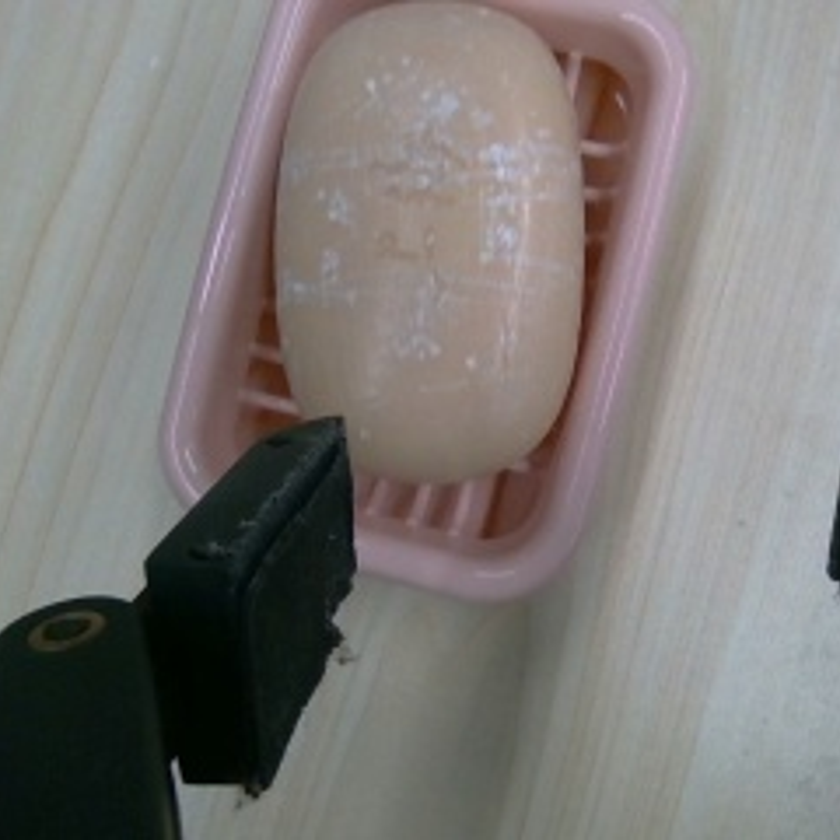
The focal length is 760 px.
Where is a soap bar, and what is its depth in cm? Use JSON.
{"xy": [425, 236], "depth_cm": 13.1}
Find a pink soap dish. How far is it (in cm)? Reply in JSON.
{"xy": [610, 351], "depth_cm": 14.3}
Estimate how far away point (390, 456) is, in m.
0.137
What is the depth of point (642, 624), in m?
0.173
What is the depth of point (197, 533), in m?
0.070
